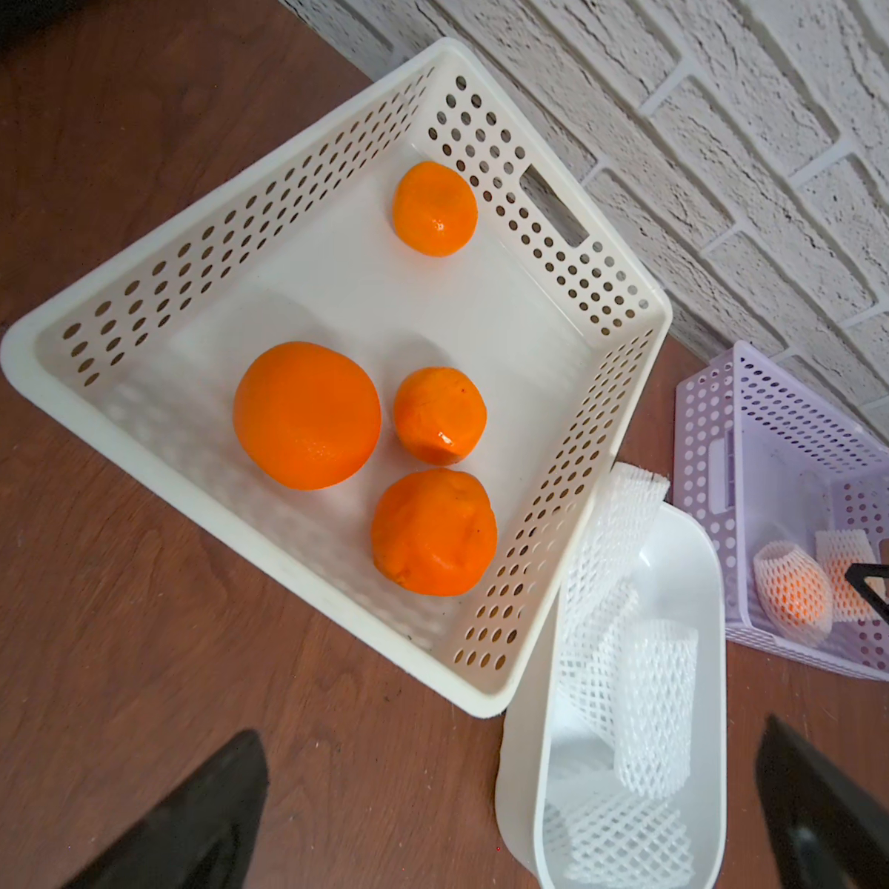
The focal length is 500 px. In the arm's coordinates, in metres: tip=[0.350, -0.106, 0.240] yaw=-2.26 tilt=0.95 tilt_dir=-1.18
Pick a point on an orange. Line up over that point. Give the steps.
Orange: pixel (307, 396)
Where the gripper would land: (285, 678)
Gap right in the image ≈ -0.019 m (as if seen from straight overhead; perspective puts the point's pixel right of the landing spot)
Gap up in the image ≈ 0.131 m
Image right, in the arm's axes = (cos(yaw), sin(yaw)) = (cos(-2.26), sin(-2.26)) = (-0.636, -0.772)
Image up, in the arm's axes = (-sin(yaw), cos(yaw)) = (0.772, -0.636)
Move = gap right * image right + gap up * image up = -0.019 * (-0.636, -0.772) + 0.131 * (0.772, -0.636) = (0.113, -0.069) m
Goal = tip + move = (0.350, -0.106) + (0.113, -0.069) = (0.463, -0.175) m
Distance to move = sqrt(0.113^2 + (-0.069)^2) = 0.132 m
Already lined up (within 0.02 m)? 0.132 >= 0.02, so no
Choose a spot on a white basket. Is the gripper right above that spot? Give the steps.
White basket: pixel (282, 261)
Where the gripper would land: (285, 678)
Gap right in the image ≈ -0.037 m
Gap up in the image ≈ 0.240 m
Image right, in the arm's axes = (cos(yaw), sin(yaw)) = (cos(-2.26), sin(-2.26)) = (-0.636, -0.772)
Image up, in the arm's axes = (-sin(yaw), cos(yaw)) = (0.772, -0.636)
Move = gap right * image right + gap up * image up = -0.037 * (-0.636, -0.772) + 0.240 * (0.772, -0.636) = (0.209, -0.124) m
Goal = tip + move = (0.350, -0.106) + (0.209, -0.124) = (0.559, -0.230) m
Distance to move = sqrt(0.209^2 + (-0.124)^2) = 0.243 m
Lined up (within 0.02 m)? 0.243 >= 0.02, so no
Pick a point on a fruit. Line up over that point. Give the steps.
Fruit: pixel (435, 205)
Where the gripper would land: (285, 678)
Gap right in the image ≈ 0.048 m
Gap up in the image ≈ 0.292 m
Image right, in the arm's axes = (cos(yaw), sin(yaw)) = (cos(-2.26), sin(-2.26)) = (-0.636, -0.772)
Image up, in the arm's axes = (-sin(yaw), cos(yaw)) = (0.772, -0.636)
Move = gap right * image right + gap up * image up = 0.048 * (-0.636, -0.772) + 0.292 * (0.772, -0.636) = (0.195, -0.223) m
Goal = tip + move = (0.350, -0.106) + (0.195, -0.223) = (0.545, -0.329) m
Distance to move = sqrt(0.195^2 + (-0.223)^2) = 0.296 m
Already lined up (within 0.02 m)? 0.296 >= 0.02, so no
